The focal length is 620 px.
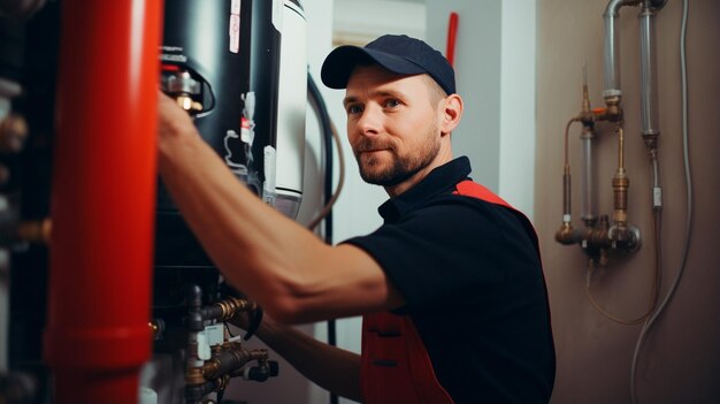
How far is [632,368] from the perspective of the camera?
142cm

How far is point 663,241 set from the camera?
1393 millimetres

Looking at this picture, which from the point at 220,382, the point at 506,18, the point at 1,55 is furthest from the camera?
the point at 506,18

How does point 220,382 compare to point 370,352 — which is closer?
point 220,382

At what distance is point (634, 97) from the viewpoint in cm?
148

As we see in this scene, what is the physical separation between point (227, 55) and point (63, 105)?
436mm

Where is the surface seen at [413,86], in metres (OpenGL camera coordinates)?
(0.11, 0.24, -1.31)

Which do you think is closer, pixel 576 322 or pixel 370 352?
pixel 370 352

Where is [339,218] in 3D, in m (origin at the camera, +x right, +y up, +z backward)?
(-0.05, -0.04, -1.64)

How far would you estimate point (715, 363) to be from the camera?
4.17 feet

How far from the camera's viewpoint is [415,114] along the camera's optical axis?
1.30 m

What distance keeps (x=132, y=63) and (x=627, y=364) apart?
136 cm

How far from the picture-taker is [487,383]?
1.05m

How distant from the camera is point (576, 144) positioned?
66.9 inches

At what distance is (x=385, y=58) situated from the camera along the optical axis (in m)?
1.24

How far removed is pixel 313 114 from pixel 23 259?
41.4 inches

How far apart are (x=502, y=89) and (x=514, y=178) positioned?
27cm

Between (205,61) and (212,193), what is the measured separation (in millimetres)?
248

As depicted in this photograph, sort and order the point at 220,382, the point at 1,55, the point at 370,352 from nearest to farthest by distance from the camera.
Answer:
the point at 1,55
the point at 220,382
the point at 370,352

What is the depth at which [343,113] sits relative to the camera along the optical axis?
164 cm

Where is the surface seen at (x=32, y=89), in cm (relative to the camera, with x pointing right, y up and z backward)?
(-33, 11, -62)

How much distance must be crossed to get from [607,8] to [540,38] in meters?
0.38

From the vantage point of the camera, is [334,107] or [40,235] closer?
[40,235]
